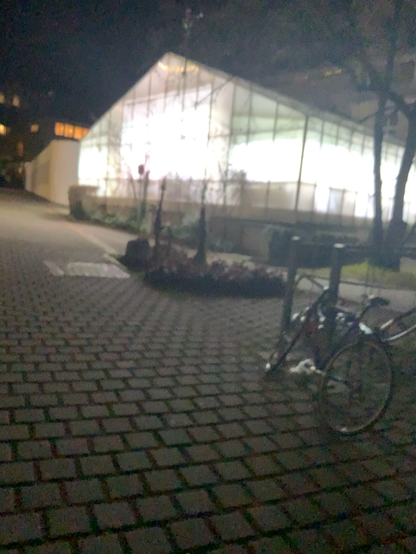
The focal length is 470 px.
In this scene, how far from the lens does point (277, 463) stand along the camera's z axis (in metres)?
2.66

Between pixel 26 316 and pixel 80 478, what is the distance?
283 centimetres

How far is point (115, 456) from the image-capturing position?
2.51 m

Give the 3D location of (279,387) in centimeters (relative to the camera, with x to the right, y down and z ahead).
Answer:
(58, 93, 375)

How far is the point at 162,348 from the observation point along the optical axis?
438 centimetres

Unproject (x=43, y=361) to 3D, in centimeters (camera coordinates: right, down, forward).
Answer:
(-129, 72, 369)

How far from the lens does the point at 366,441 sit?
3.05 metres

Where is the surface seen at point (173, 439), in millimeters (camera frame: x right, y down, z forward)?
(-200, 999, 2770)

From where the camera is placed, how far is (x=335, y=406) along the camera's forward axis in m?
3.50

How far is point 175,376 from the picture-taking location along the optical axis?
3.74m

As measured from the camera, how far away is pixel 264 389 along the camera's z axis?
367cm

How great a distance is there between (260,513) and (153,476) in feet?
1.84

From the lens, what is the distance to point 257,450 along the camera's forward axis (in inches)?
109

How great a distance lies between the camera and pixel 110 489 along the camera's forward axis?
2.25 m

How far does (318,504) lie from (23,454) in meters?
1.53

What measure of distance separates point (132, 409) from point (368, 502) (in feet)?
4.95
